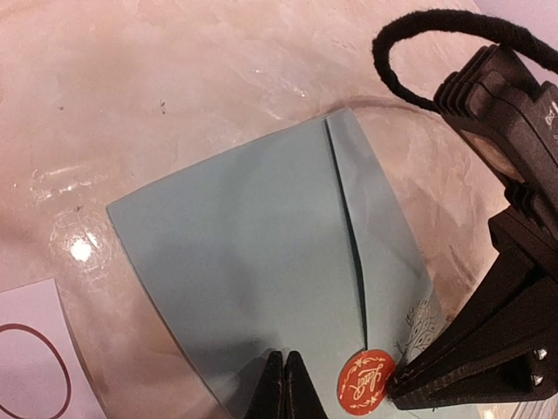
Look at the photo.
Can you tell how far the white card located at column 30, row 349 is from the camera? No need to be exact. 0.06 m
From this vantage point, how far off is the red seal sticker located at column 364, row 382? No need to be exact. 0.11 m
What's the z-distance of pixel column 454, row 202 from the camera? No need to be exact. 0.17 m
Pixel column 289, row 325 — depth? No need to be exact. 0.10 m
Could you work out the distance between the red seal sticker located at column 364, row 382 and the white card located at column 30, row 349? No need to be exact. 0.12 m
Seen from the camera, which is farther off, pixel column 59, row 39 or pixel column 389, row 133? pixel column 389, row 133
Which of pixel column 326, row 173 and pixel column 150, row 162 is at the greater distance from the camera? pixel column 326, row 173
